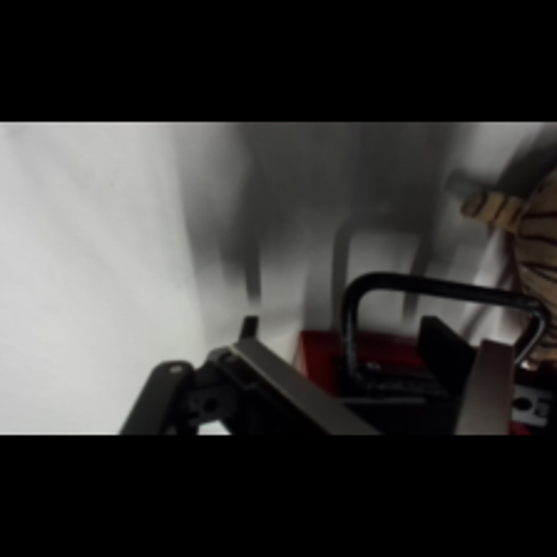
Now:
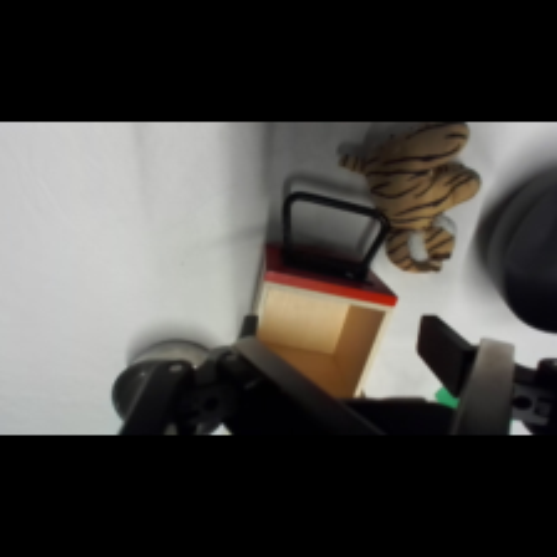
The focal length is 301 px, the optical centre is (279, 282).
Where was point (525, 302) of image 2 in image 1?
out of view
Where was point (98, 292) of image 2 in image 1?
[44, 397]
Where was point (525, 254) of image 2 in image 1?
out of view
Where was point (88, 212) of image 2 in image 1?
out of view
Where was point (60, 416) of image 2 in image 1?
out of view
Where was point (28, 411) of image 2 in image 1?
out of view
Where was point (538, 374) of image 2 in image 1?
on the gripper
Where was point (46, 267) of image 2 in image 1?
out of view
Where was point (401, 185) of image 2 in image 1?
out of view
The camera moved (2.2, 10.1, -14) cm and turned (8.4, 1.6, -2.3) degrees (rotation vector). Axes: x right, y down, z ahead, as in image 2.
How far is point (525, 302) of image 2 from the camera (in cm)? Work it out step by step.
Same point in image 1: out of view, so can't triangulate
Depth ~ 32.4 cm
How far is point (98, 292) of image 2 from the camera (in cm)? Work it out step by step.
Same point in image 1: (44, 397)
Lens distortion: small
Without the rotation = (44, 397) rotated by (-8.4, -1.6, 2.3) degrees = (7, 444)
Shift in y = 444 - 292 = 152 px
Pixels from centre = 444 - 282 = 162 px
Depth = (focal length * move down - pixels from centre * move ahead) / shift = (301 * 10.1 - 162 * (-14)) / 152 = (3040.1 - (-2268)) / 152 = 5308.1 / 152 = 34.9 cm
